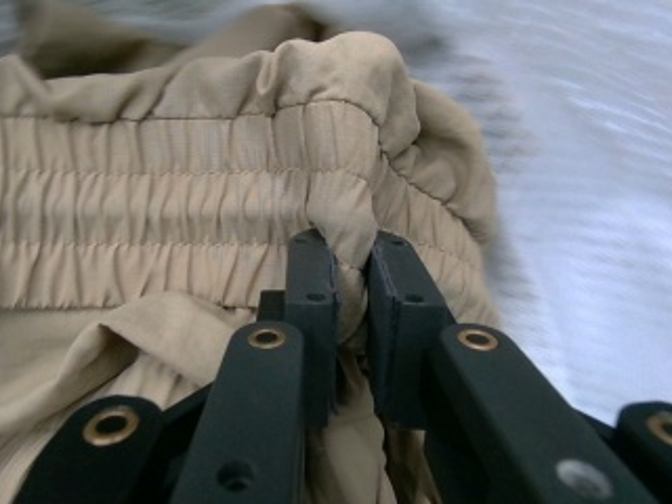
Taking depth into account, what's the distance between the surface at <103, 330> and the surface at <389, 418>? Use a full sentence. -> The straight-line distance between the surface at <103, 330> and the surface at <389, 418> is 76mm.
Camera distance of the surface at <389, 418>? Use a full sentence. -> From the look of it, the surface at <389, 418> is 85mm from the camera.
Need to know if the surface at <133, 198> is further from the camera than the surface at <322, 402>. -> Yes
So how far away from us is the surface at <194, 345> in this picture? Use a full sentence. -> The distance between the lens and the surface at <194, 345> is 107mm.
